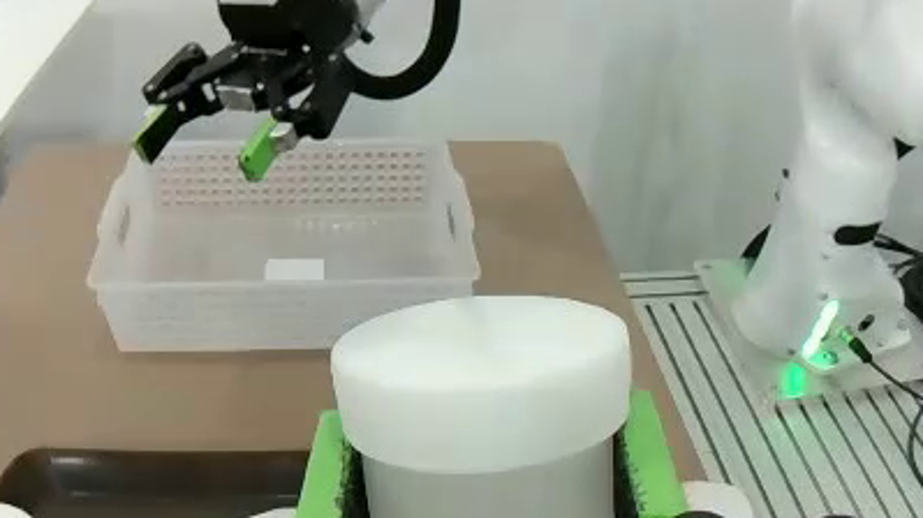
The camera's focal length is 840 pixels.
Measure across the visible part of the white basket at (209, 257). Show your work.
Actual span ≈ 28.5 cm
Edge pixels: (98, 246), (473, 246)
Span in pixels = 473 - 98 = 375 px
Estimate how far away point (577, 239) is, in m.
0.772
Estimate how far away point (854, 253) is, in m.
0.776
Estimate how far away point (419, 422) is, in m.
0.117
